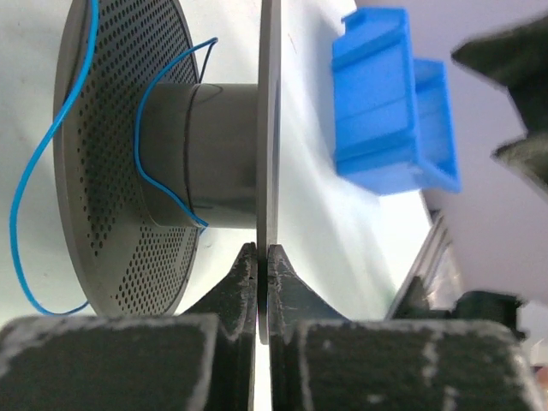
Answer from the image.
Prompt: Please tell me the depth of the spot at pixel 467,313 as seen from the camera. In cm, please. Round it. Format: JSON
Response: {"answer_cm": 48}

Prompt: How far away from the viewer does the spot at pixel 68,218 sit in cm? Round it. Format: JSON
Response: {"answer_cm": 12}

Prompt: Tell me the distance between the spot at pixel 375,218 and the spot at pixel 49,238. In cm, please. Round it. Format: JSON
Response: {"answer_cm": 43}

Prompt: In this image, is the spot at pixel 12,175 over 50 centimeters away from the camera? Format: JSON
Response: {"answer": false}

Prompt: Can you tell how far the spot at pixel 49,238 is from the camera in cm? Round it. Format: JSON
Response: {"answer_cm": 22}

